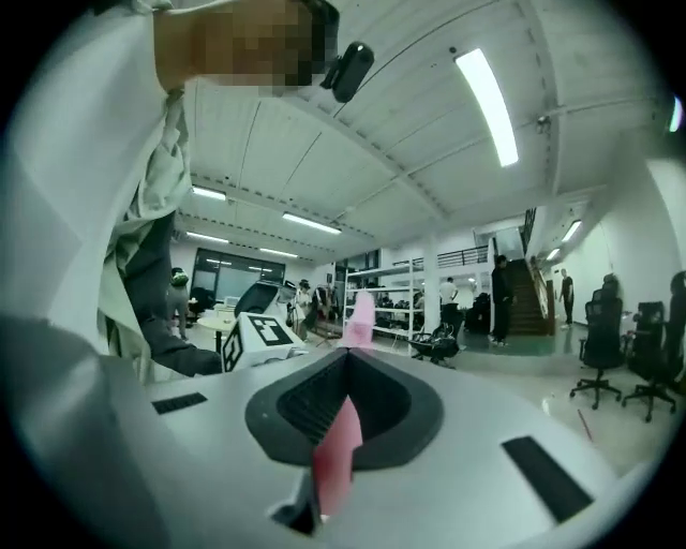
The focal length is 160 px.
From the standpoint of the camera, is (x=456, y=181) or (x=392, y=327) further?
(x=392, y=327)

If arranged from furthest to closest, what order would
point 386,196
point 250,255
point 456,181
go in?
point 250,255 → point 386,196 → point 456,181

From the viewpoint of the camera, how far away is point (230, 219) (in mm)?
3426

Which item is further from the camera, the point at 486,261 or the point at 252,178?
the point at 486,261

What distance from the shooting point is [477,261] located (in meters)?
3.873

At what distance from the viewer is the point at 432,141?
144.7 cm

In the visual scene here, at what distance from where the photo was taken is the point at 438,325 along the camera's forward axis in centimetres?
265.9

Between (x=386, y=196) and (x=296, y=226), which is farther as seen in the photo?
(x=296, y=226)

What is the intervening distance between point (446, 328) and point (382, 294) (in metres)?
1.709

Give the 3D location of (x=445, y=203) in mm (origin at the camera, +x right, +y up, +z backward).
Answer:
(1830, 1238, -2585)

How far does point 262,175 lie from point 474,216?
147.12 inches

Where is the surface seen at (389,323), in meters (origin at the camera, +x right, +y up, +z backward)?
(0.976, -1.187, -3.457)

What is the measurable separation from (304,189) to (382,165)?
1387 millimetres

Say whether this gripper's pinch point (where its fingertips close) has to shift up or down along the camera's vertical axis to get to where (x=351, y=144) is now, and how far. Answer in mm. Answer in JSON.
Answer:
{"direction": "up", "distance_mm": 1450}

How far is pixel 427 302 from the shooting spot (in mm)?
2922

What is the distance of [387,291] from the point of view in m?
3.392

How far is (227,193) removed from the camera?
7.671ft

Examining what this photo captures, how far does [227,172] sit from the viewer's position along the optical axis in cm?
201.1

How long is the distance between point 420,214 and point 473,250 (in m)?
2.363

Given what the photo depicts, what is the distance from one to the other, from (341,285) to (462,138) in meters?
4.498

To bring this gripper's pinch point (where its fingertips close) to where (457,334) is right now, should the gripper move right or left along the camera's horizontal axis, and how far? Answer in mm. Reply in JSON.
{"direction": "right", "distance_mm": 1731}

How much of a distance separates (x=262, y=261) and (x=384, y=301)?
12.601ft

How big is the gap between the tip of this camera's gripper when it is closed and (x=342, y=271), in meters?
4.993

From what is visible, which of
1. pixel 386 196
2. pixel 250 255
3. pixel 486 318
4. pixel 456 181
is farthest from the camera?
pixel 250 255

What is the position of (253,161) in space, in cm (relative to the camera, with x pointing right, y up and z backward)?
(-133.0, 156.8, -188.0)

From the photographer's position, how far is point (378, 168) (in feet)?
6.122

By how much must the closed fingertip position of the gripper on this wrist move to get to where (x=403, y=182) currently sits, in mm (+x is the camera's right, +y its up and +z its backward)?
(809, 1274, -1921)
